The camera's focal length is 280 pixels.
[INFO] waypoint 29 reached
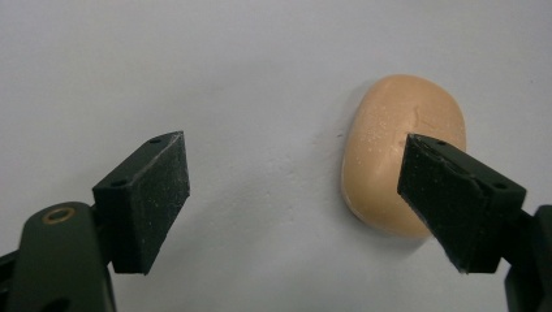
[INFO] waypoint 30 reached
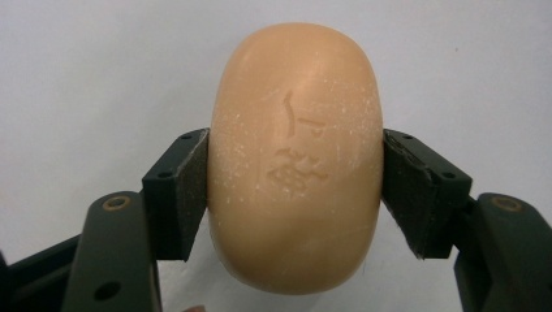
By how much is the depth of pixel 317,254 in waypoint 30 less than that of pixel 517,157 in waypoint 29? 8.8 centimetres.
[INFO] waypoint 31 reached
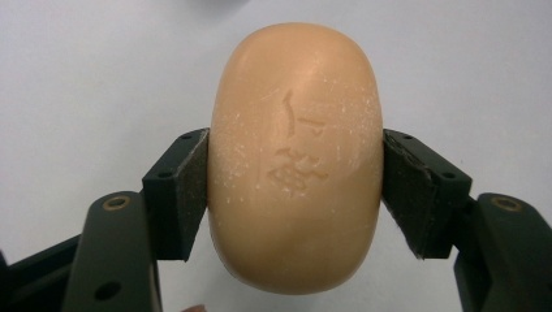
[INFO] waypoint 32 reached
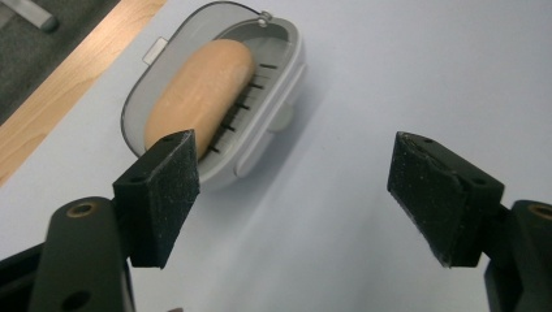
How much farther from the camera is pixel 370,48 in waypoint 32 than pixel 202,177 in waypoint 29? 9.6 centimetres.
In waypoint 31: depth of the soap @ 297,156 7.9 centimetres.
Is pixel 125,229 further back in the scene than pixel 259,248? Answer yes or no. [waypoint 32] No.
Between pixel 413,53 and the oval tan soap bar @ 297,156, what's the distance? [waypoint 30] 12.5 centimetres.
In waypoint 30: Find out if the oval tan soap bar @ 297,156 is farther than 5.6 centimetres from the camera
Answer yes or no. Yes.
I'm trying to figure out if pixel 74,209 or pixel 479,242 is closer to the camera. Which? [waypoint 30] Pixel 479,242.
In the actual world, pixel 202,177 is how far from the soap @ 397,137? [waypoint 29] 9.4 centimetres.
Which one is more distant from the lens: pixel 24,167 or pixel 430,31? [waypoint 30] Pixel 430,31.
